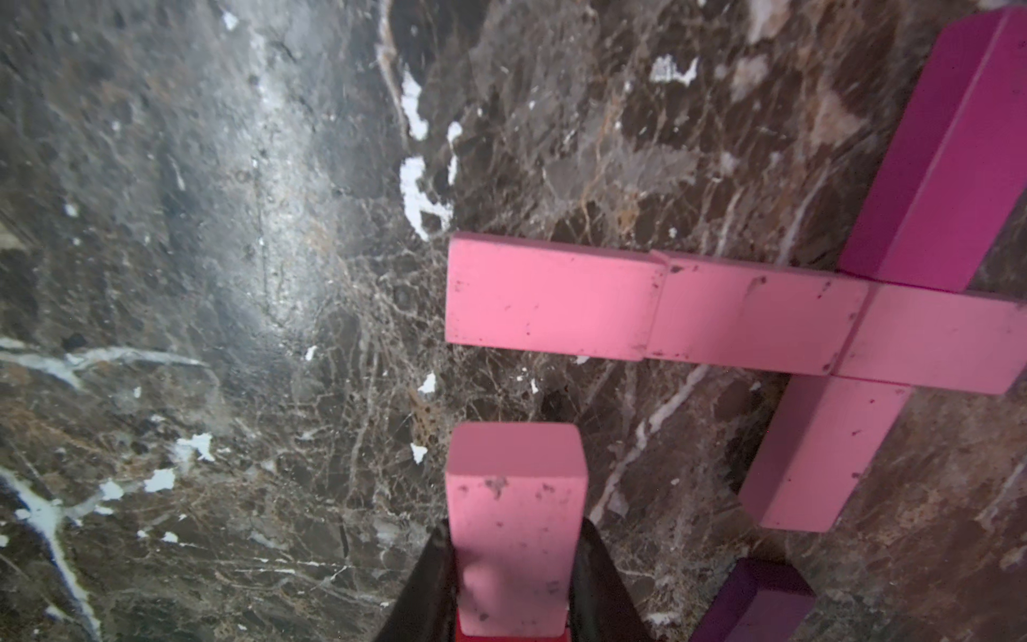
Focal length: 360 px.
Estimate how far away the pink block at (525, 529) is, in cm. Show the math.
Actual span ~ 2.9 cm
Endpoints: (450, 529), (579, 530)
Span in the image = sqrt((579 - 450)**2 + (530 - 529)**2) = 129 px
Depth = focal length * actual span / span in the image = 360 * 2.9 / 129 = 8.1 cm
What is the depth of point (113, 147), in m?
0.098
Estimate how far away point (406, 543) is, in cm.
15.3
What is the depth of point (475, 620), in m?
0.098
